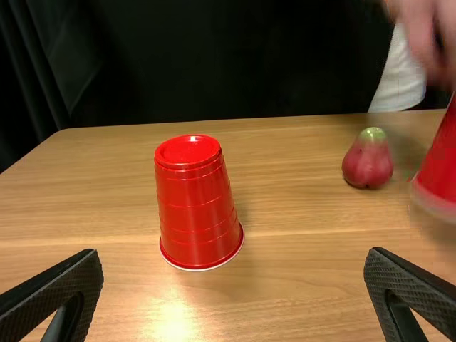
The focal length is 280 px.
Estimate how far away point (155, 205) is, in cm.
37.4
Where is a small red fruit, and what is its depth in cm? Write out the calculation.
Location: (368, 159)
Opposite edges: (361, 132), (371, 189)
Span in pixels = √((371 - 361)² + (189 - 132)²) = 58 px
True span ≈ 7.7 cm
Distance = focal length × true span / span in pixels = 280 × 7.7 / 58 = 37.2 cm
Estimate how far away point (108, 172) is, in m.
0.458
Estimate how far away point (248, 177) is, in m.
0.420
